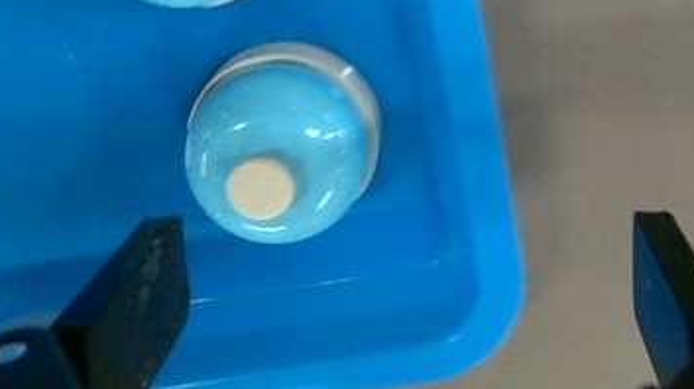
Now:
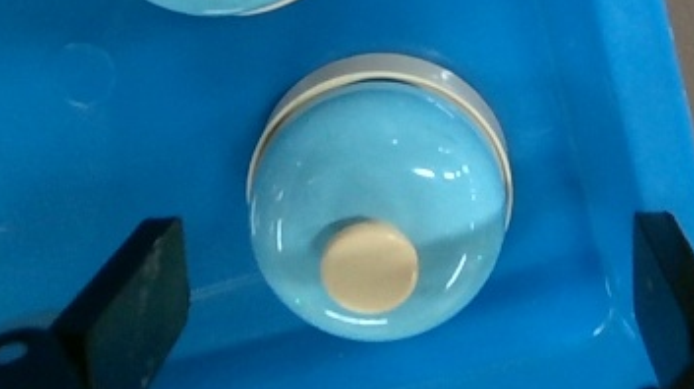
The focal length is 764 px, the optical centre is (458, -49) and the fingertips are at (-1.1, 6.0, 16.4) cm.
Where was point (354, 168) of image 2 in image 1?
[260, 122]
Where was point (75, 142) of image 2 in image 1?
[68, 84]
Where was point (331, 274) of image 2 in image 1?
[235, 192]
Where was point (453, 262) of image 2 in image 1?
[322, 191]
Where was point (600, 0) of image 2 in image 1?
[437, 29]
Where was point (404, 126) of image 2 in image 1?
[296, 95]
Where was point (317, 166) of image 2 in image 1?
[235, 118]
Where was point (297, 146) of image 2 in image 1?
[224, 103]
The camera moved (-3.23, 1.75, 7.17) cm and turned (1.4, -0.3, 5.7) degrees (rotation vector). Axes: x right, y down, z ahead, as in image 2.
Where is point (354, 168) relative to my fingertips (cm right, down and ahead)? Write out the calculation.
Match in image 1: (260, 122)
Lens distortion: small
Without the rotation = (260, 122) rotated by (-1.4, 0.3, -5.7) degrees = (282, 160)
Disparity in x = 282 − 354 = -72 px
Pixels from centre = 282 − 458 = -176 px
Depth = (focal length × move right − pixels from centre × move ahead) ÷ disparity = (764 × (-3.23) − (-176) × 7.17) ÷ (-72) = (-2467.72 − (-1261.92)) ÷ (-72) = -1205.8 ÷ (-72) = 16.7 cm
Right of the camera = (x − centre x) × depth ÷ focal length = (354 − 458) × 16.7 ÷ 764 = -2.3 cm
Down from the camera = (y − centre y) × depth ÷ focal length = (168 − (-49)) × 16.7 ÷ 764 = 4.7 cm
Offset = (right, down, depth) − fingertips = (-2.3, 4.7, 16.7) − (-1.1, 6.0, 16.4) = (-1.2, -1.3, 0.3) cm
Between the fingers? maybe
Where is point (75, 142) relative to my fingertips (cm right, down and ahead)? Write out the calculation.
Match in image 1: (68, 84)
Lens distortion: small, but there's too little parallax to triangulate reliably
Depth ≈ 19.3 cm
Right of the camera = (x − centre x) × depth ÷ focal length = (75 − 458) × 19.3 ÷ 764 = -9.7 cm
Down from the camera = (y − centre y) × depth ÷ focal length = (142 − (-49)) × 19.3 ÷ 764 = 4.8 cm
Offset = (right, down, depth) − fingertips = (-9.7, 4.8, 19.3) − (-1.1, 6.0, 16.4) = (-8.6, -1.2, 2.9) cm
Between the fingers? no
